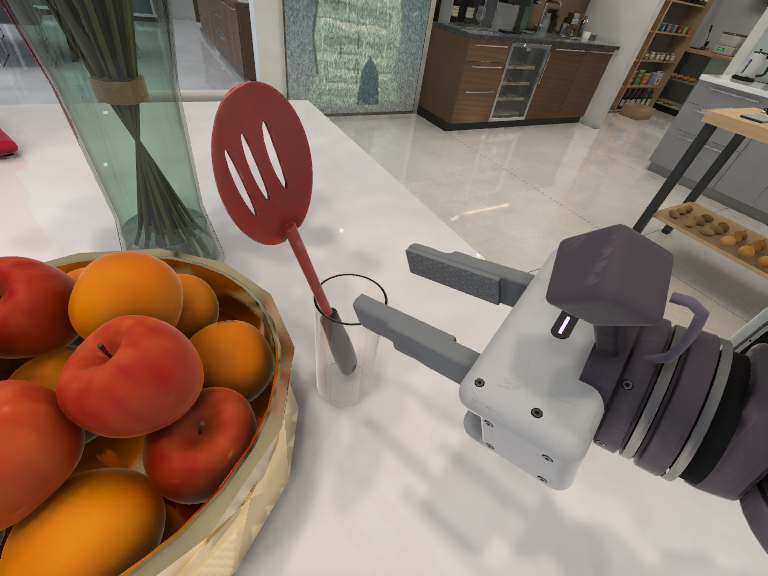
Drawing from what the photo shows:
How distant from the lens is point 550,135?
4.359 meters

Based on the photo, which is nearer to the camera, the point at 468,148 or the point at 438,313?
the point at 438,313

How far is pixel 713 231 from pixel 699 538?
102.26 inches

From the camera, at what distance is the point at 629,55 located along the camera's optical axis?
4.269 meters

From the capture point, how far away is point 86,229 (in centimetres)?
56.5

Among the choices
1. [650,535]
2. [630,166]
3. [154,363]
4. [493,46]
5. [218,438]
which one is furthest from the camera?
[630,166]

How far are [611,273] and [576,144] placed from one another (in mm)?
4984

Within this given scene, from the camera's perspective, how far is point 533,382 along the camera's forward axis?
147 mm

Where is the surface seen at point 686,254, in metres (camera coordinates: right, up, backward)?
(2.213, 0.245, -2.609)

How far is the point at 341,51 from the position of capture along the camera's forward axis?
135.95 inches

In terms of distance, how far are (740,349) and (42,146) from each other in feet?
4.967

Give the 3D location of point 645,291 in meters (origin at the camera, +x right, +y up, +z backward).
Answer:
(0.073, -0.001, -0.100)

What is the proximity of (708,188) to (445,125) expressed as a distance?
265.5 centimetres

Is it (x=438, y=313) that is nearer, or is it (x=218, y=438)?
(x=218, y=438)

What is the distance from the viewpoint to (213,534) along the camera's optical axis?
9.15 inches

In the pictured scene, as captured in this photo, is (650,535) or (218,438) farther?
(650,535)

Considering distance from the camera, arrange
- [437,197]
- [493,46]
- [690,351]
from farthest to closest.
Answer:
[493,46]
[437,197]
[690,351]

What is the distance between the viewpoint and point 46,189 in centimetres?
63.1

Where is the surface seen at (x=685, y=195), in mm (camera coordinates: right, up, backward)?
(2930, 899, -3466)

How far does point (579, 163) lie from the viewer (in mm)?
3753

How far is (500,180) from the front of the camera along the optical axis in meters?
3.166

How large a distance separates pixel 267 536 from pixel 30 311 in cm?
25.2

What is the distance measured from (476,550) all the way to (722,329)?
2511 mm
